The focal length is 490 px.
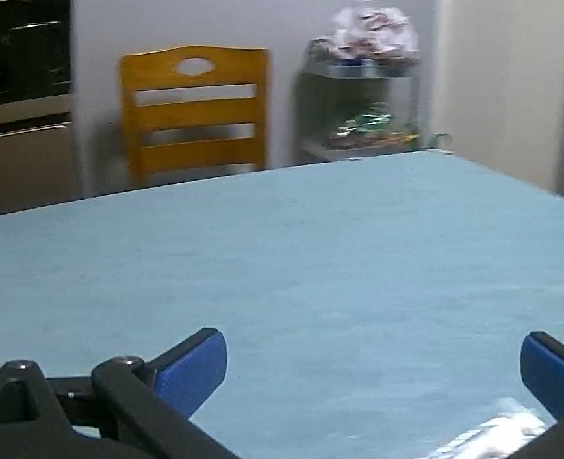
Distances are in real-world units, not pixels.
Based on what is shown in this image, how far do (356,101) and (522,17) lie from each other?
1.224 m

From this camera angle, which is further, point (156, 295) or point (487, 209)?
point (487, 209)

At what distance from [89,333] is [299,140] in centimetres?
139.0

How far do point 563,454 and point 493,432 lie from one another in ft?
0.639

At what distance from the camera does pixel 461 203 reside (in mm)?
543

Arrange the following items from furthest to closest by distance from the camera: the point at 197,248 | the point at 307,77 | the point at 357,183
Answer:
1. the point at 307,77
2. the point at 357,183
3. the point at 197,248

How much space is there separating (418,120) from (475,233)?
4.770 feet

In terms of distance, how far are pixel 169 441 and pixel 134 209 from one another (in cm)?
49.7

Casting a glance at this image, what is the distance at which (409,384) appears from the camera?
0.272 m

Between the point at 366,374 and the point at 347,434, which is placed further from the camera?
the point at 366,374

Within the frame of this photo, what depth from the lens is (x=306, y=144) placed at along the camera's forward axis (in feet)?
5.264

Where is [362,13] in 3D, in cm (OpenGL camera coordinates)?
(22.1, 64.6, -132.4)

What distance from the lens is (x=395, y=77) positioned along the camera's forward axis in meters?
1.432

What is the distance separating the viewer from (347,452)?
0.746ft

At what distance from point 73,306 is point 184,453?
32.8 centimetres

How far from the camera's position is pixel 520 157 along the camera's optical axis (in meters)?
2.344

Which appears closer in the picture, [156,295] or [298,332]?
[298,332]

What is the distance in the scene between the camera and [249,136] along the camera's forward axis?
58.88 inches

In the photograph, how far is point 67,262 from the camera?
424mm

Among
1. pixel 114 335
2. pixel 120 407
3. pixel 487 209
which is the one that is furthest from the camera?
pixel 487 209

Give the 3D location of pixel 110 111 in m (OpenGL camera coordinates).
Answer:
(-0.527, 0.346, -1.364)

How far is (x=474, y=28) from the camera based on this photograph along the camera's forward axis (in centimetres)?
192.0

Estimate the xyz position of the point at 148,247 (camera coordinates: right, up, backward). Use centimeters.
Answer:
(-12.9, -1.7, -45.2)
